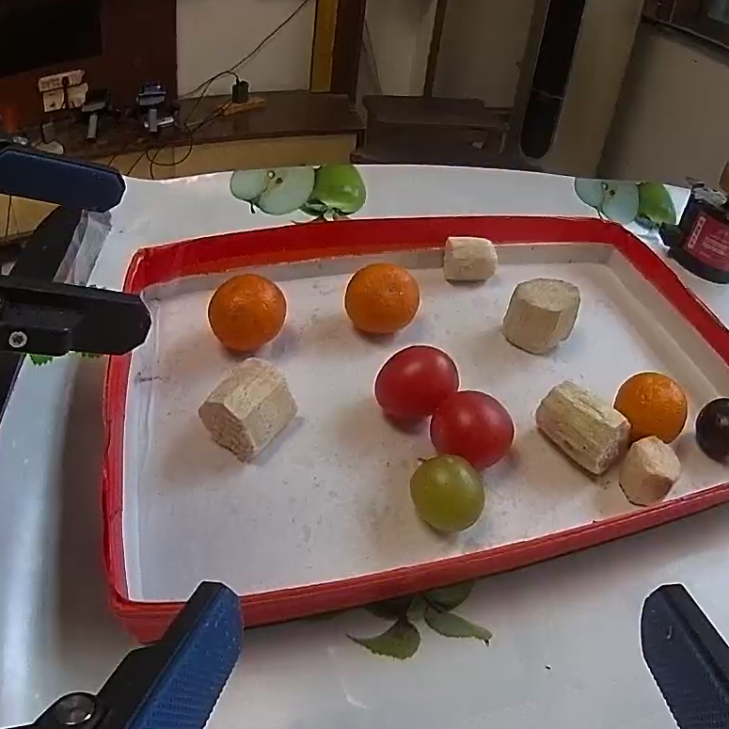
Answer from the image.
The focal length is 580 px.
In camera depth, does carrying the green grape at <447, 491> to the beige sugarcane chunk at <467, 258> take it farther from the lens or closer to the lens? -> farther
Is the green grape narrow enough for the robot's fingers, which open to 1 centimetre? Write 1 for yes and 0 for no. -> 0
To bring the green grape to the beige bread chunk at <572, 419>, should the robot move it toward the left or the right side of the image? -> right
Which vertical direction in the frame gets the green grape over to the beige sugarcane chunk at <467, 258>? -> up
